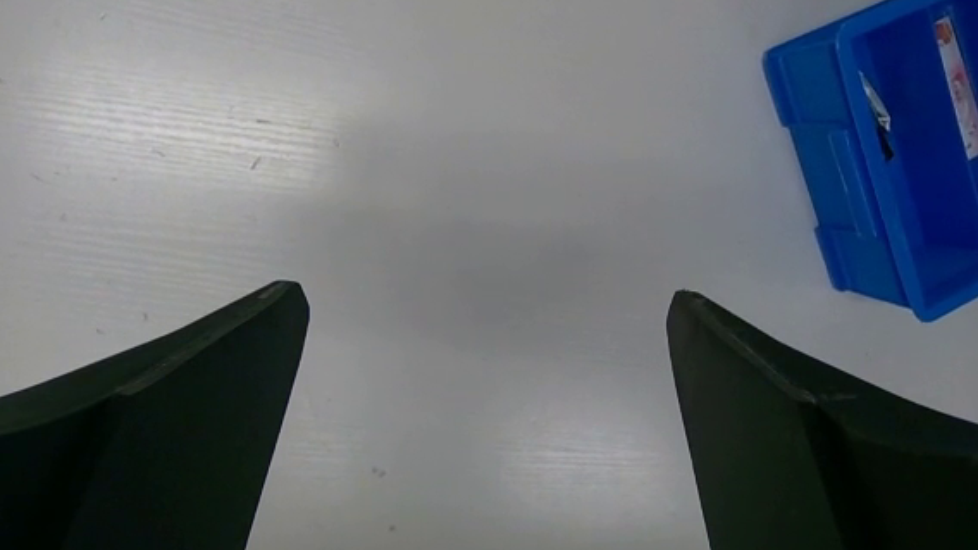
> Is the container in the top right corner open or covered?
It is open, with no lid on it.
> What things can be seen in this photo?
A blue bin with a couple of small items in it, a pale tabletop, and two dark gripper fingers.
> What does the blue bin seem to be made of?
Plastic
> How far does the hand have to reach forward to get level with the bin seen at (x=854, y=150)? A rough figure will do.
22 cm
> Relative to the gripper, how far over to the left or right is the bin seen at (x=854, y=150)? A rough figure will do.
right: 21 cm
